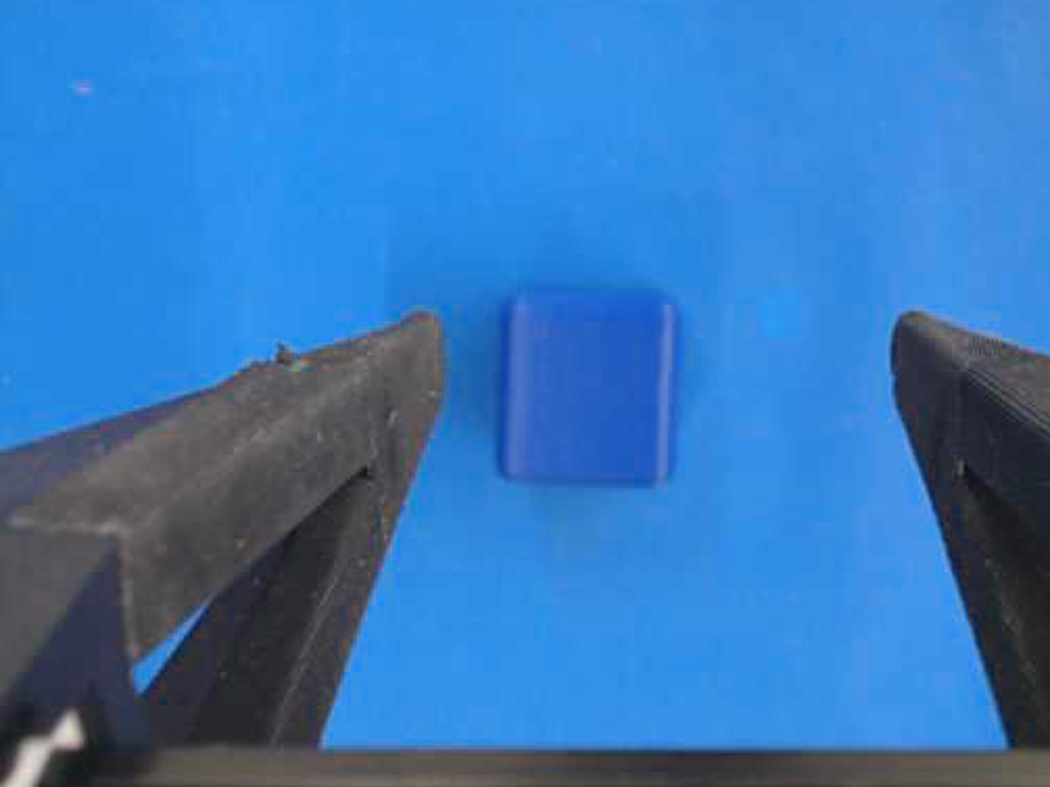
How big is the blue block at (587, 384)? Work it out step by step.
True span ≈ 4.2 cm
Opposite edges: (584, 483), (590, 289)
Span in the image = √((590 − 584)² + (483 − 289)²) = 194 px
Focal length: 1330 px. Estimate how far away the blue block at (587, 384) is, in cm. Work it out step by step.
Distance = focal length × true span ÷ span in the image = 1330 × 4.2 ÷ 194 = 28.8 cm
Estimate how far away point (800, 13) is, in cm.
31.9
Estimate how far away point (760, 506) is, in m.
0.329
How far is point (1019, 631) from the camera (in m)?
0.128
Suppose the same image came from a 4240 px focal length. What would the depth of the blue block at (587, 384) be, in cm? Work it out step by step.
Distance = focal length × true span ÷ span in the image = 4240 × 4.2 ÷ 194 = 91.8 cm
